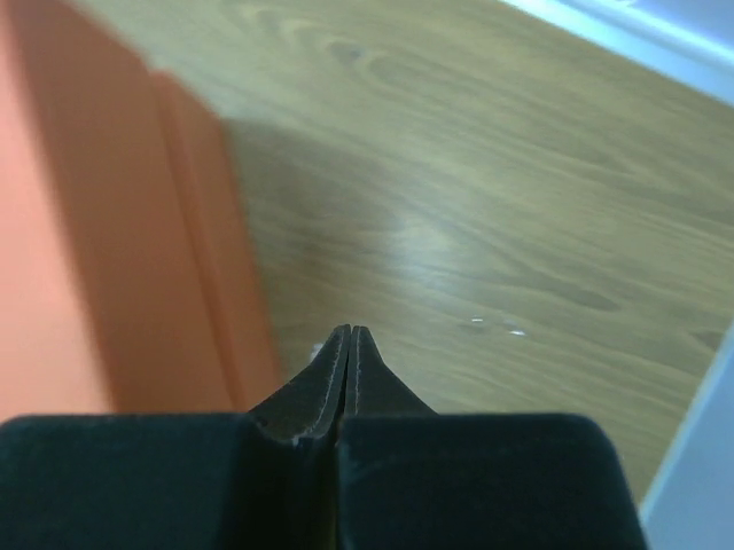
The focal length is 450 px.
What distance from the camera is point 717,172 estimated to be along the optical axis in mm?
255

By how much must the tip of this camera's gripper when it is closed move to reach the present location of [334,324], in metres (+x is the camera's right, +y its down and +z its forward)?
(-0.014, 0.007, 0.109)

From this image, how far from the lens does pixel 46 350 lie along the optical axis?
0.105 metres

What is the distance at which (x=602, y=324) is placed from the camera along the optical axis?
263 mm

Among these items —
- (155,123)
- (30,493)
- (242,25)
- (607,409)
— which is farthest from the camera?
(607,409)

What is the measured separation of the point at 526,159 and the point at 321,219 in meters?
0.119

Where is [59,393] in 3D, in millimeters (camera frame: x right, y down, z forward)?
(-74, 28, 106)

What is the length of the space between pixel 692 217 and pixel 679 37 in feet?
0.332

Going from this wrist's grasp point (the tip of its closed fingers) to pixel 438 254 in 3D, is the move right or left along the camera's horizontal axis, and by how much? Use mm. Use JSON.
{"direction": "right", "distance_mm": 45}

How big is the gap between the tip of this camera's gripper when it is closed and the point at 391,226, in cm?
11.5

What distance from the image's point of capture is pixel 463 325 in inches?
10.23

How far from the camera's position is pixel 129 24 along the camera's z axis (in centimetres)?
23.5

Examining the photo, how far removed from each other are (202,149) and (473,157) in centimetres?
14.2

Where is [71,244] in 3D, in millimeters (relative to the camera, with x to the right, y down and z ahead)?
(-68, -8, 102)

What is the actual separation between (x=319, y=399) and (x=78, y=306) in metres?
0.062

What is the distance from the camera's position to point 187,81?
0.240 metres

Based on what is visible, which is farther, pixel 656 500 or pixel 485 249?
pixel 656 500

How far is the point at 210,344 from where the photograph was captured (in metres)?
0.158

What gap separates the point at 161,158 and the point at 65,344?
7.1cm

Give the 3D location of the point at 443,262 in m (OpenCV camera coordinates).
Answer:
(0.041, -0.008, 0.255)

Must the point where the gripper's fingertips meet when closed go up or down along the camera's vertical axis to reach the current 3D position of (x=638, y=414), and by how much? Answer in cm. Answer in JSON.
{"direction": "down", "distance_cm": 6.3}

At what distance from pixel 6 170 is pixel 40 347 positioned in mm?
41

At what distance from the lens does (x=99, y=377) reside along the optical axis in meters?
0.105

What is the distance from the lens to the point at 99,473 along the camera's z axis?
0.102 ft

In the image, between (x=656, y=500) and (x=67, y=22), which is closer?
(x=67, y=22)

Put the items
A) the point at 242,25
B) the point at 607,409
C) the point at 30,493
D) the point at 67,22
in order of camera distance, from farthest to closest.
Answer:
the point at 607,409 > the point at 242,25 > the point at 67,22 > the point at 30,493
